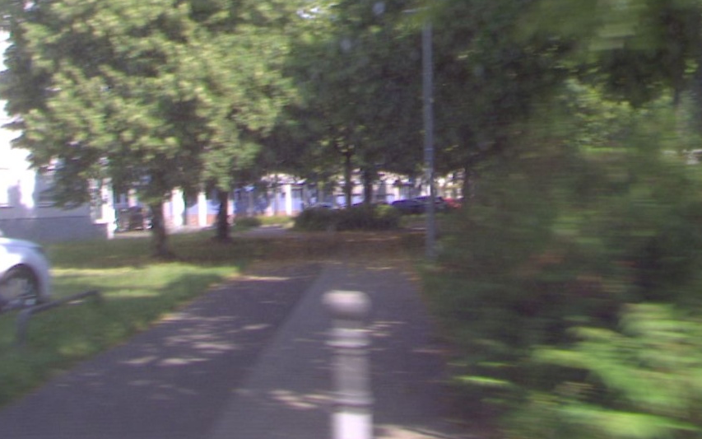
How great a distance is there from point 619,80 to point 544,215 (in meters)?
11.8

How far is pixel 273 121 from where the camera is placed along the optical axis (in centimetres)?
1728

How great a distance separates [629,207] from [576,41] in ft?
4.64

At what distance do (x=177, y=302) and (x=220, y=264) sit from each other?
5.16 m

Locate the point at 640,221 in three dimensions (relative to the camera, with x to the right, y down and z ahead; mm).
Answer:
(1669, 11, 4540)

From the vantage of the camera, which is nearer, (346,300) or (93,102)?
(346,300)

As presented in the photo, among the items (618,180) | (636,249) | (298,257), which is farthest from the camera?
(298,257)

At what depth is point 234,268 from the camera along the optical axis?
584 inches

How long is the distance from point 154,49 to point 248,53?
1959 mm

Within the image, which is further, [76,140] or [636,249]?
[76,140]

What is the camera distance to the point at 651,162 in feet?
16.9

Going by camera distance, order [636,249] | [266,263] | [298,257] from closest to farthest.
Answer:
[636,249], [266,263], [298,257]

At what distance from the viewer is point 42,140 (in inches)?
662

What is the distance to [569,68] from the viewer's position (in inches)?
318

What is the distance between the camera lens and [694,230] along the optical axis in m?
4.54

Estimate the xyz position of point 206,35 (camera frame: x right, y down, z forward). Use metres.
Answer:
(-3.13, -3.90, 17.82)

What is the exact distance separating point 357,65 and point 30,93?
23.2 ft

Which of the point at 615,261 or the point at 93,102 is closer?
the point at 615,261

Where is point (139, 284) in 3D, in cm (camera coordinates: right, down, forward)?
(-305, 89, 1210)

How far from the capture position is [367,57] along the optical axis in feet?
55.9

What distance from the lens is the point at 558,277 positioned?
4.54 metres

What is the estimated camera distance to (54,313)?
8393 mm

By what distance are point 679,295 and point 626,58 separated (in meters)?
10.2
